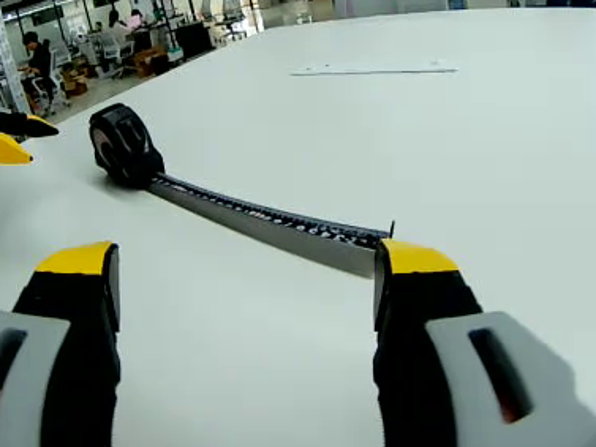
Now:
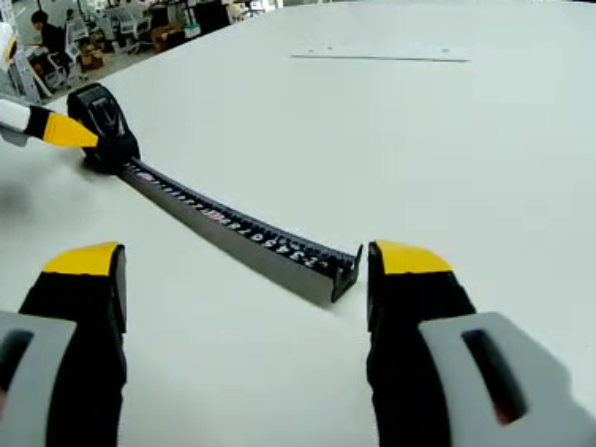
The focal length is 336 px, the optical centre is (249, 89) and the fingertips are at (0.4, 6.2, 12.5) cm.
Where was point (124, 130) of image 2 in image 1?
[149, 147]
